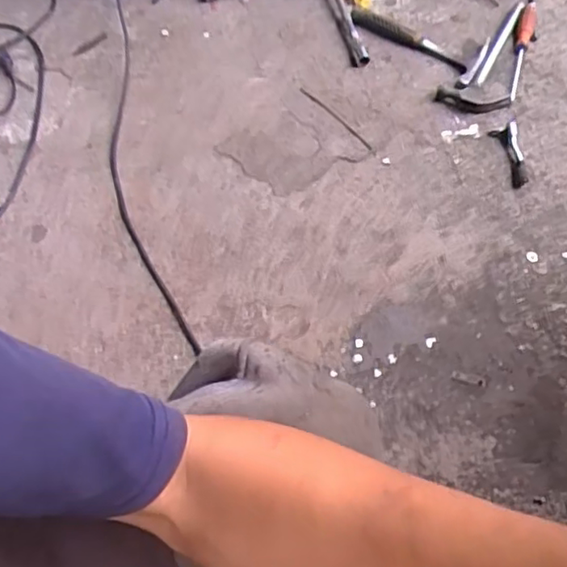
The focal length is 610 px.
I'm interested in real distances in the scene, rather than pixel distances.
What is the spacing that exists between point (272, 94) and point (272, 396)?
82.5cm

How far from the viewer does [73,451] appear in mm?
255

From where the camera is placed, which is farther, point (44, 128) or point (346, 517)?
point (44, 128)

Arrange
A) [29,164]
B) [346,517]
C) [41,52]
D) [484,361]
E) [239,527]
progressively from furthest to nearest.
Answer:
[41,52], [29,164], [484,361], [239,527], [346,517]

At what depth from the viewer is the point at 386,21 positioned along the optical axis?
114.7 cm

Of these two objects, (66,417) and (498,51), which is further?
(498,51)

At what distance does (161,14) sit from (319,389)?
3.326ft

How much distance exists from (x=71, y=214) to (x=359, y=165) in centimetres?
46.8

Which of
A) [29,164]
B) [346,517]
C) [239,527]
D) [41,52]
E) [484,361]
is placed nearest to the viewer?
[346,517]

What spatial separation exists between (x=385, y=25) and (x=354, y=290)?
555 millimetres

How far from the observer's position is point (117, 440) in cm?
27.0

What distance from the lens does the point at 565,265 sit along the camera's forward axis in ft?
3.101

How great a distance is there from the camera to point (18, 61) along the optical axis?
1.132 metres

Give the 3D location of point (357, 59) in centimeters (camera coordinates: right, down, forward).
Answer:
(14.2, -41.3, 114.1)

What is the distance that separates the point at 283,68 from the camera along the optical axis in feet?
3.716

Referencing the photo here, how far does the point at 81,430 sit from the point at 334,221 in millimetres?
776

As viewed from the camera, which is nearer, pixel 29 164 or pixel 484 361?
pixel 484 361

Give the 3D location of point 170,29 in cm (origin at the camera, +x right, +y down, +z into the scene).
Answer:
(-19.6, -45.8, 116.1)

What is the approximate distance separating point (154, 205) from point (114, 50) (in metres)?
0.330

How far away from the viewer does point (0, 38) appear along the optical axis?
1.152 metres

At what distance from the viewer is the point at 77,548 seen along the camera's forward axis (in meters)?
0.370

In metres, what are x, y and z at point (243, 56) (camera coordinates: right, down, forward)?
(-0.067, -0.416, 1.160)

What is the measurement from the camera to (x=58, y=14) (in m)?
1.186
